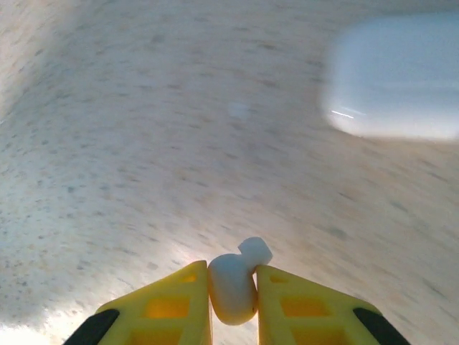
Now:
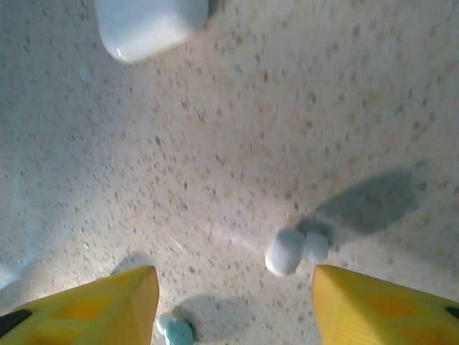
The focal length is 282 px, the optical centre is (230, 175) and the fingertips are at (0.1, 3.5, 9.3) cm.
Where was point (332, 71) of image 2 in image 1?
out of view
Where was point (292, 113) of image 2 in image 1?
out of view
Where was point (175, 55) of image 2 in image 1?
[404, 145]
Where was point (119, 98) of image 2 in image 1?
[288, 160]
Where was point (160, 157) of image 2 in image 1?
[332, 253]
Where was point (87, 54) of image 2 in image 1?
[254, 89]
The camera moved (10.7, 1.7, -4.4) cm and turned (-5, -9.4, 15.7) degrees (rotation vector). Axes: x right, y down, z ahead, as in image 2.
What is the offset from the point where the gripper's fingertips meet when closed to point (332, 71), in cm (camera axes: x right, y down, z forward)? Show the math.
In image 1: out of view, so can't triangulate
Estimated depth ≈ 10.7 cm
Right of the camera = (x - centre x) · depth / focal length = (332 - 230) · 10.7 / 282 = 3.9 cm
Down from the camera = (y - centre y) · depth / focal length = (71 - 175) · 10.7 / 282 = -3.9 cm
Offset = (right, down, depth) - fingertips = (3.9, -3.9, 10.7) - (0.1, 3.5, 9.3) = (3.8, -7.4, 1.4) cm
Is that point where the fingertips would close? no
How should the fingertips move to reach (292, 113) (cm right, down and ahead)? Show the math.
In image 1: out of view, so can't triangulate
Estimated depth ≈ 11.7 cm
Right of the camera = (x - centre x) · depth / focal length = (292 - 230) · 11.7 / 282 = 2.6 cm
Down from the camera = (y - centre y) · depth / focal length = (113 - 175) · 11.7 / 282 = -2.6 cm
Offset = (right, down, depth) - fingertips = (2.6, -2.6, 11.7) - (0.1, 3.5, 9.3) = (2.5, -6.1, 2.4) cm
Is that point where the fingertips would close? no
